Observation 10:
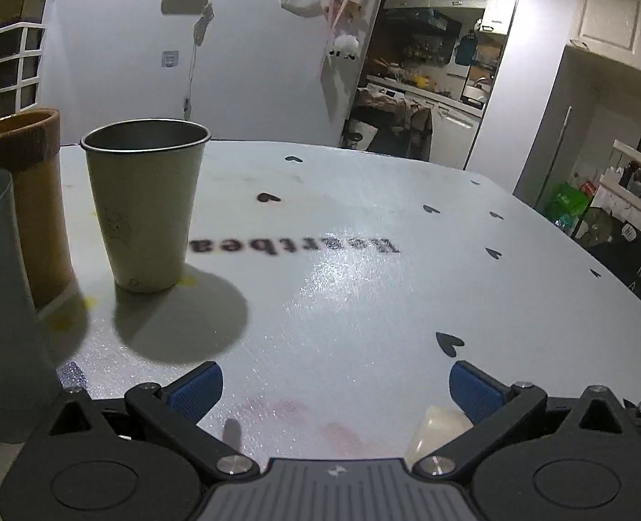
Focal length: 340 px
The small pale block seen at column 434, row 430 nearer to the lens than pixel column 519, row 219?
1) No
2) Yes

2) Yes

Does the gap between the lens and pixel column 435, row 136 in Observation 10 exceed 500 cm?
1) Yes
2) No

2) No

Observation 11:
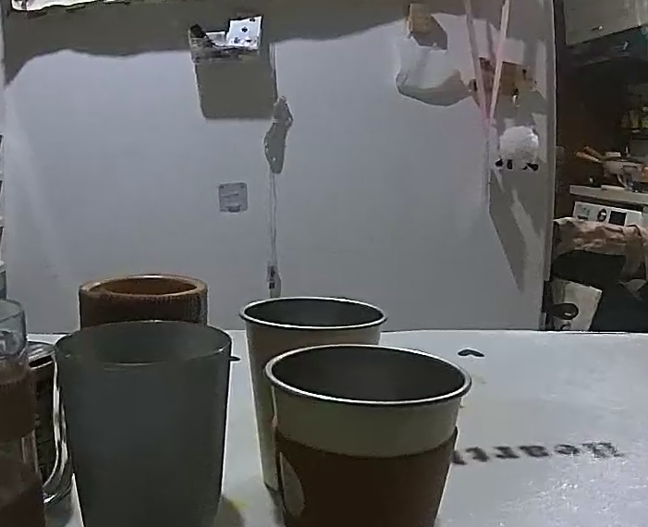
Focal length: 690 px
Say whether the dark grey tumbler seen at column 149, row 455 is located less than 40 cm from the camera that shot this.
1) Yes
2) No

1) Yes

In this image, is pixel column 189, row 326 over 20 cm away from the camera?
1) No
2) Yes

2) Yes

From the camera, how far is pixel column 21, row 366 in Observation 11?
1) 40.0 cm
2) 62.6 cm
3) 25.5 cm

3) 25.5 cm

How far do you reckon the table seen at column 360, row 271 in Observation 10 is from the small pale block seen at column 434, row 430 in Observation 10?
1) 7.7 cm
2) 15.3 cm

2) 15.3 cm

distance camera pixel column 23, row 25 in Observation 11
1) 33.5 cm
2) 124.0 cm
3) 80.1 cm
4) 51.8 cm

2) 124.0 cm

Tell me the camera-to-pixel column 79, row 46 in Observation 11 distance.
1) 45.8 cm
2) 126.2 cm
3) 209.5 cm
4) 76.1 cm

2) 126.2 cm

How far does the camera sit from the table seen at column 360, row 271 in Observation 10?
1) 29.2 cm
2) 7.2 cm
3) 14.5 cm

1) 29.2 cm

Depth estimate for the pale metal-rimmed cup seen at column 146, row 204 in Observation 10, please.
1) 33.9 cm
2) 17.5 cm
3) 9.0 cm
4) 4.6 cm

2) 17.5 cm

